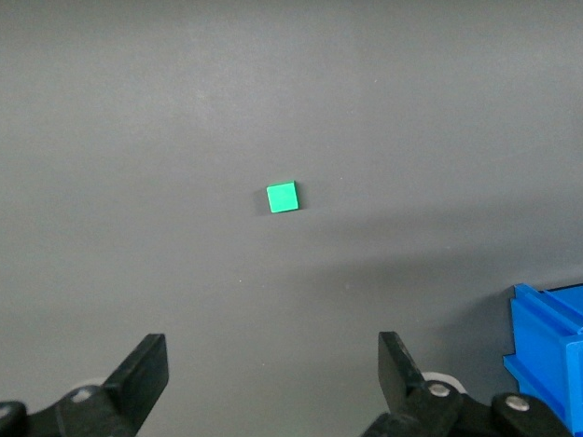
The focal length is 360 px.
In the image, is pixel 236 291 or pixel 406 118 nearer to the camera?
pixel 406 118

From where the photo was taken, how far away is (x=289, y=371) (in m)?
0.57

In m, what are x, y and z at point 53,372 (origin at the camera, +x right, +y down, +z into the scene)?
(-0.383, 0.248, 0.582)

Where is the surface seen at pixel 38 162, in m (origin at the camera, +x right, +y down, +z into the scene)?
(-0.360, -0.080, 0.516)

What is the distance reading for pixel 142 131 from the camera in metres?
0.50

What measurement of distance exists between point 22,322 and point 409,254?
0.60 meters

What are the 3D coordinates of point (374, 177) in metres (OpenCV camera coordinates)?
(0.116, -0.057, 0.506)

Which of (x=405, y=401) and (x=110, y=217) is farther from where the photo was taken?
(x=110, y=217)

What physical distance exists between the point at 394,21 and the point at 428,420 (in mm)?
495

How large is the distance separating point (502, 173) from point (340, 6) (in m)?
0.32

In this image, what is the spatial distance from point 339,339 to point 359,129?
315 millimetres

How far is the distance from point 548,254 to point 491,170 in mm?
157

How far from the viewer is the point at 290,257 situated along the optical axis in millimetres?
533

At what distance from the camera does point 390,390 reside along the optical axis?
0.432ft

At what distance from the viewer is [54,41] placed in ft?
1.58

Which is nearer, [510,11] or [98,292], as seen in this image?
[510,11]

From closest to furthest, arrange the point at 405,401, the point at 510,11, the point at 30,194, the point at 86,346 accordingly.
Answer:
the point at 405,401 → the point at 510,11 → the point at 30,194 → the point at 86,346

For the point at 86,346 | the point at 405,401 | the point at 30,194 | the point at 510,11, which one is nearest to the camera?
the point at 405,401

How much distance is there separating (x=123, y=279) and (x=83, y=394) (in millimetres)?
483

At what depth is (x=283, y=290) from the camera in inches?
21.37

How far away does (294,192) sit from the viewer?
48.5 cm

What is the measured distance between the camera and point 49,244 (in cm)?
54.0

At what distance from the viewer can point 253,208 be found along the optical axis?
0.52 metres
